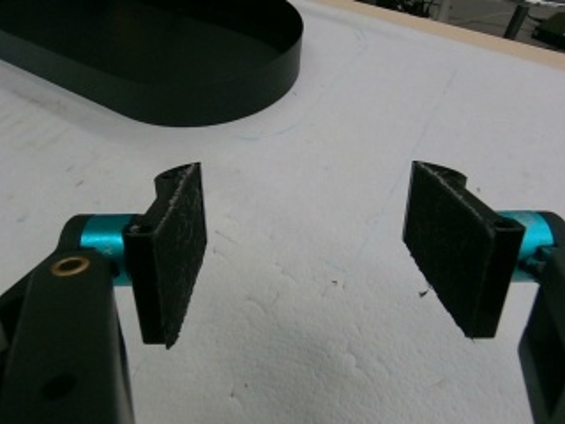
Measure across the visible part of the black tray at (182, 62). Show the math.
Physical size ≈ 20.5 cm
Edge pixels: (15, 63), (299, 63)
Size in pixels = 299 - 15 = 284 px
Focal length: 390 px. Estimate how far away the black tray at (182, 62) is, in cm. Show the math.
Distance = focal length * physical size / size in pixels = 390 * 20.5 / 284 = 28.2 cm
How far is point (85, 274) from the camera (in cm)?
6.8
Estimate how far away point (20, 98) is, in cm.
25.8
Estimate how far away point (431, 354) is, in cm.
15.0
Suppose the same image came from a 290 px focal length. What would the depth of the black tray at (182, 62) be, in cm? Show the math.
Distance = focal length * physical size / size in pixels = 290 * 20.5 / 284 = 20.9 cm
